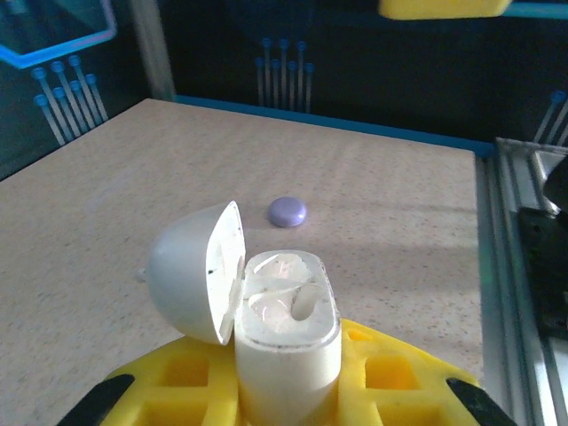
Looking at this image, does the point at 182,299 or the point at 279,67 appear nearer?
the point at 182,299

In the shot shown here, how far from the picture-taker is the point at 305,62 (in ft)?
2.228

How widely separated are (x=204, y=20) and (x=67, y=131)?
0.349 m

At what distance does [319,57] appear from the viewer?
2.174 ft

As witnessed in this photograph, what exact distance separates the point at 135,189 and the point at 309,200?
0.265m

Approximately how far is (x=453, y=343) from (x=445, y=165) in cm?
32.9

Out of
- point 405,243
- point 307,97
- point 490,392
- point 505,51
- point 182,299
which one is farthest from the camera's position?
point 307,97

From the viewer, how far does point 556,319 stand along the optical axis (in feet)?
1.098

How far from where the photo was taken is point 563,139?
1.929 ft

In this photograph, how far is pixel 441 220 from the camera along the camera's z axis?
461mm

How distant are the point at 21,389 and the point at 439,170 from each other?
585 millimetres

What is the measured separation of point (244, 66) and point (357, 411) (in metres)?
0.766

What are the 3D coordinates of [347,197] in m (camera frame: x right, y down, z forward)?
(0.092, -0.022, 0.502)

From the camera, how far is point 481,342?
12.83 inches

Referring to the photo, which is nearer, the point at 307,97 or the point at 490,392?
the point at 490,392

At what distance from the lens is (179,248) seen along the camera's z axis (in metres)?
0.064

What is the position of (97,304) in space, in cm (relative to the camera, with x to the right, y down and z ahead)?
(-20.0, 9.9, 36.6)

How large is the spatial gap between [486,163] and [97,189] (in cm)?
64.4

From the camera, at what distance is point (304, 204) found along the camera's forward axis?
49.1 centimetres

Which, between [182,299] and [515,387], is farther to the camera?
[515,387]

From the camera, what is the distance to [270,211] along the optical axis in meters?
0.457

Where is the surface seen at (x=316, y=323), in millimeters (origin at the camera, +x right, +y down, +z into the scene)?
(6, 20, 62)

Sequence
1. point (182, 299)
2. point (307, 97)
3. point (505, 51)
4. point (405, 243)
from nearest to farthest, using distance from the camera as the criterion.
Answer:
point (182, 299) < point (405, 243) < point (505, 51) < point (307, 97)
